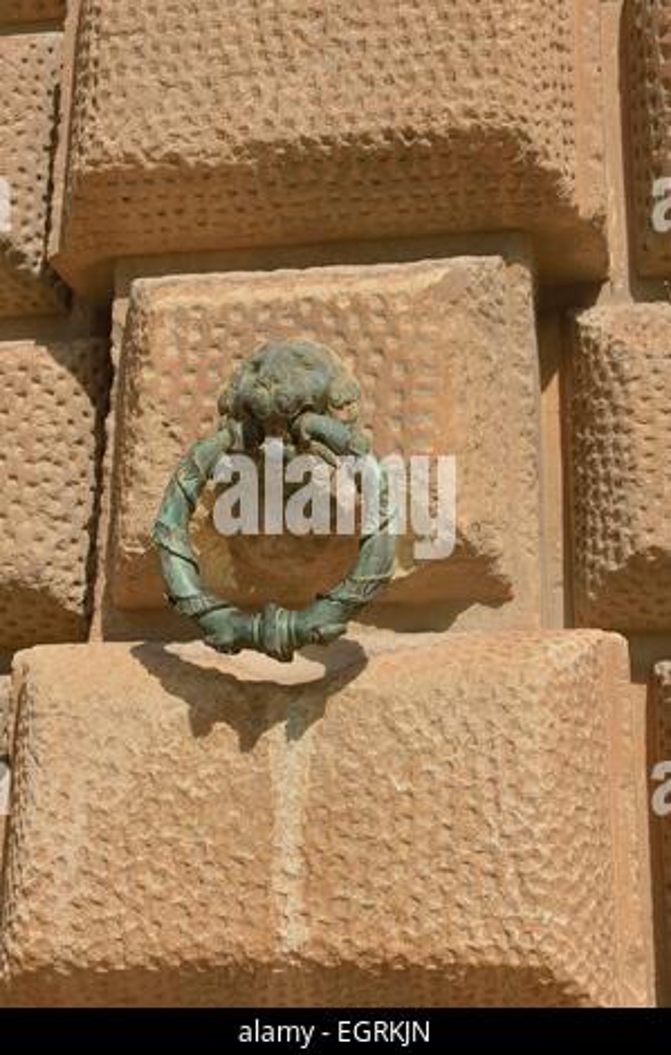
The real-world width of the rusticated stone block at x=409, y=407 is close to 0.6 m.
From the lens, the rusticated stone block at x=409, y=407 is about 3.2 m away.
